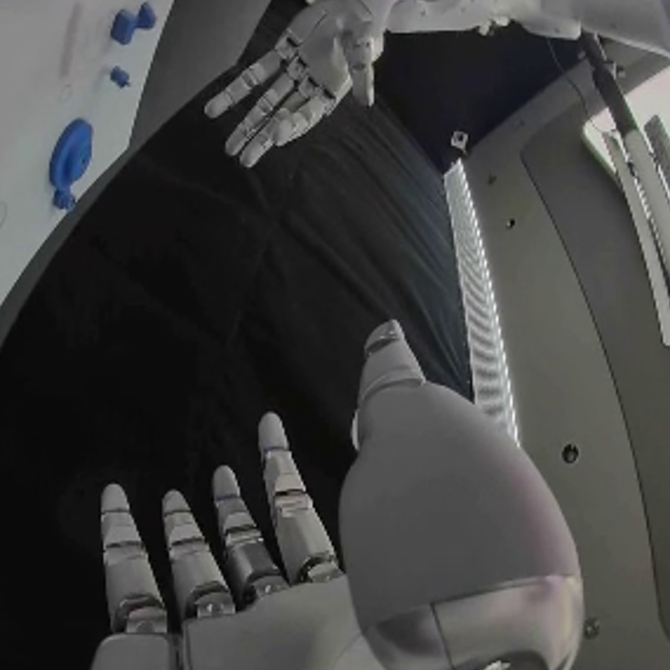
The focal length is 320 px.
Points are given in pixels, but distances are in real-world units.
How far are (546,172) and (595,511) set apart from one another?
1.866 meters

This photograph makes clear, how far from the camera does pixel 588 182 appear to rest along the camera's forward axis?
5.330ft

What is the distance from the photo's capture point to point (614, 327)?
126.5cm

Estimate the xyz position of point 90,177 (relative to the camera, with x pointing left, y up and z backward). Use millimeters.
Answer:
(309, 172, -322)

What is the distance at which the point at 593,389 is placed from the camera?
1247 mm

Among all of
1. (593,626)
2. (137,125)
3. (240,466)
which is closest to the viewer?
(137,125)

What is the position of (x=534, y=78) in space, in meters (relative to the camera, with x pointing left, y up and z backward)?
(-1.733, 1.912, -2.202)

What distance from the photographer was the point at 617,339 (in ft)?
4.055

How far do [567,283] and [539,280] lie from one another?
0.179m

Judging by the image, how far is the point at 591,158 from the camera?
165.3 cm

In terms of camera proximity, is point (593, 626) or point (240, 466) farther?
point (593, 626)

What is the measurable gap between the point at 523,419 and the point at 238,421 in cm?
146.3

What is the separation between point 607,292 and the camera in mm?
1352

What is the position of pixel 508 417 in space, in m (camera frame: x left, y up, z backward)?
(-0.904, -0.321, -1.457)

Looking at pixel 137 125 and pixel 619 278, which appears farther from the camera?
pixel 619 278

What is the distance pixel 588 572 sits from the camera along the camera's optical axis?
930 millimetres

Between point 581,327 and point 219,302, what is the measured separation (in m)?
1.740

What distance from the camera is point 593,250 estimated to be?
1.489 m

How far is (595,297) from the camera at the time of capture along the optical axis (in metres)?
1.398

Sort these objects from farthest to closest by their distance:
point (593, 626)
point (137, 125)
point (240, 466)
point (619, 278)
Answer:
point (619, 278), point (593, 626), point (240, 466), point (137, 125)

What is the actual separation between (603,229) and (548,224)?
0.368 metres

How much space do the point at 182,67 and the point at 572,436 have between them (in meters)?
1.768
